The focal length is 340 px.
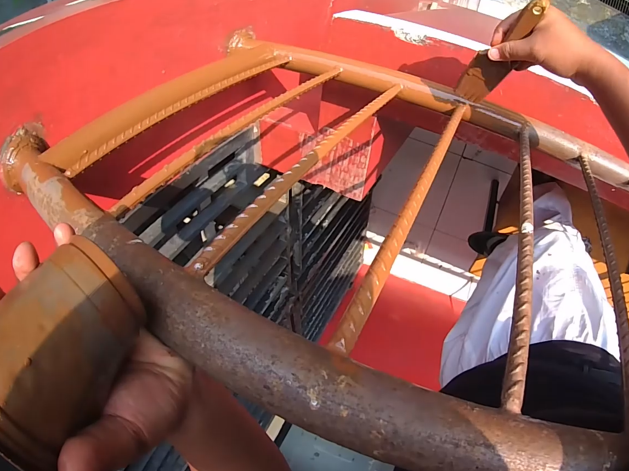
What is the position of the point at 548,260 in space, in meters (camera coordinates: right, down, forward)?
(0.407, 0.052, 0.492)

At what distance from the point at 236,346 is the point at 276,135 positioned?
0.658m

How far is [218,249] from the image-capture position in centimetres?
21.2

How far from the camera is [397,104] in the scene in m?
0.573

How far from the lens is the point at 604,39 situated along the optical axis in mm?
2768

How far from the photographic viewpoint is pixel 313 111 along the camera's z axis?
77.8cm

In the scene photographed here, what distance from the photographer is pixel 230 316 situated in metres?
0.166

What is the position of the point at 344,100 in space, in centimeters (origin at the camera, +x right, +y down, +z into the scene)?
(5.0, -26.1, 61.7)

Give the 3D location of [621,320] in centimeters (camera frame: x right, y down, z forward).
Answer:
(22.5, 7.3, 17.0)

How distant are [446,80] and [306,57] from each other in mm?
237

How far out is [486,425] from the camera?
124 mm

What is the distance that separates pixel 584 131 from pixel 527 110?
0.358 ft

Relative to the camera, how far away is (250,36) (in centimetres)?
55.2

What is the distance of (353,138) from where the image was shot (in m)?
0.658

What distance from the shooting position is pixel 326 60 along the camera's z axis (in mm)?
491
